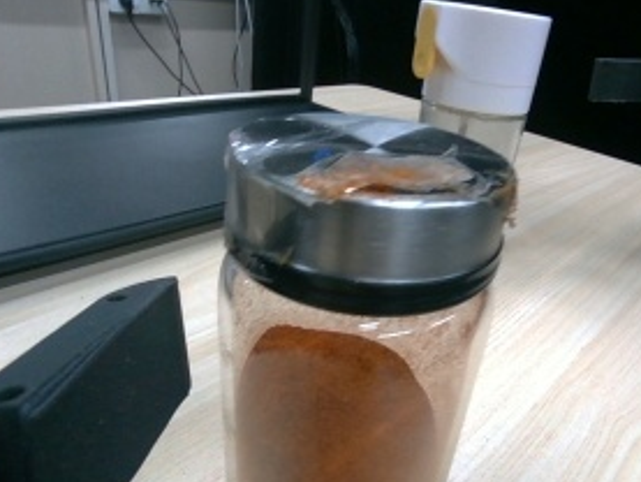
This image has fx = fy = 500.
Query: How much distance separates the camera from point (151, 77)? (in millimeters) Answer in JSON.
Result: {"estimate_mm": 1711}
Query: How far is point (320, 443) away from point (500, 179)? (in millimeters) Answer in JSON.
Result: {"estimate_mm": 57}
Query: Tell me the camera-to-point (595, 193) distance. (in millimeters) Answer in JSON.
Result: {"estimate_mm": 394}
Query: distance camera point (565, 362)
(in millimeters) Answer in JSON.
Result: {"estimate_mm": 202}
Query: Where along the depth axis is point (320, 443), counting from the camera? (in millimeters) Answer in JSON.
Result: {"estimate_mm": 91}
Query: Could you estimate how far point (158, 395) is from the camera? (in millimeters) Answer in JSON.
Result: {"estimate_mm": 84}
